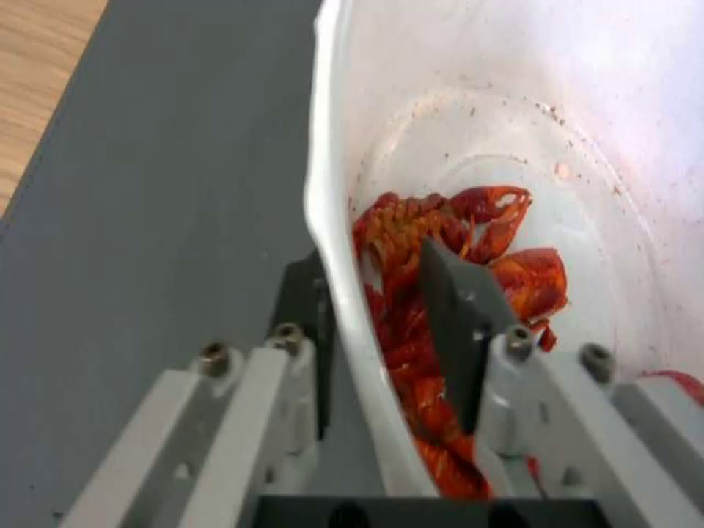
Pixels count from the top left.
[request] Report the depth value at the red scraps at x=405, y=317. (Unit: millimetres) Digits only.
[reply] 150
[request] How far does the point at x=526, y=265 lie from the point of view of this shot in millimetres? Digits only.
[reply] 152
[request] With the point at x=337, y=453 as zero, what's the depth of the point at x=589, y=312 in millimetres? Digits only.
[reply] 32
